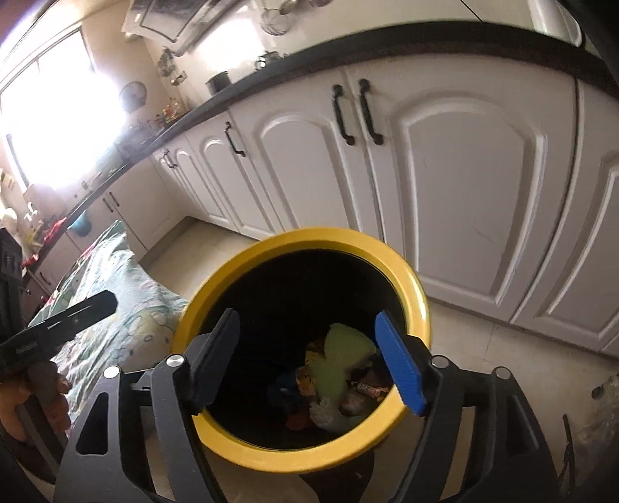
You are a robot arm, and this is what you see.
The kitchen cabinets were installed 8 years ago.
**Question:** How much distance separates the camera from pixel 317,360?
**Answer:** 14.0 inches

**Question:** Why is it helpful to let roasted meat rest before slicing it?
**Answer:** Resting helps the meat hold on to more of its juices when it is cut.

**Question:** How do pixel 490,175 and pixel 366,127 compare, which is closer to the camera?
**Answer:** pixel 490,175

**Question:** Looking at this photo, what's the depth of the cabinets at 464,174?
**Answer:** 12.9 inches

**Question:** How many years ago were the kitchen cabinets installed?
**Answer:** 8 years

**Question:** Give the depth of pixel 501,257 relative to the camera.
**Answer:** 14.6 inches

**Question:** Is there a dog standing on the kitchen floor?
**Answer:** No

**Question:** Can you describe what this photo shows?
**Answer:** A black gripper is held over an open round container with some mixed items at the bottom. Around it is a kitchen with pale cabinets, a dark countertop and a light floor. Bright light comes in through a window on the left.

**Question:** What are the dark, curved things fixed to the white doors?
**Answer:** Cabinet handles

